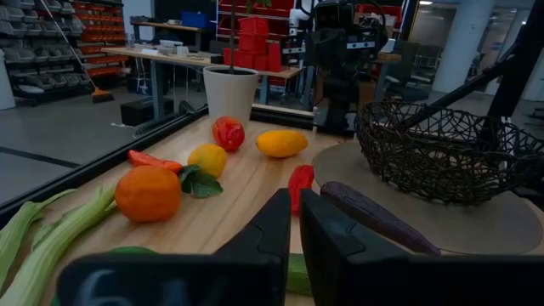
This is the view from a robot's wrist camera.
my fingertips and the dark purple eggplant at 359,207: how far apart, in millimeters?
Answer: Close to 294 millimeters.
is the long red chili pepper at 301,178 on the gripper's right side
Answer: Yes
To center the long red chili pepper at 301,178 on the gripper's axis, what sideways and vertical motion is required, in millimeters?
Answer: The gripper should go 31 millimeters right and 125 millimeters down.
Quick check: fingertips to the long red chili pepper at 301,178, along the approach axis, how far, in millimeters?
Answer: Estimated 295 millimeters.
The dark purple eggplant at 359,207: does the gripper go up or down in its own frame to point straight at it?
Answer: In the gripper's own frame, pointing straight at the dark purple eggplant at 359,207 requires the gripper to move down.
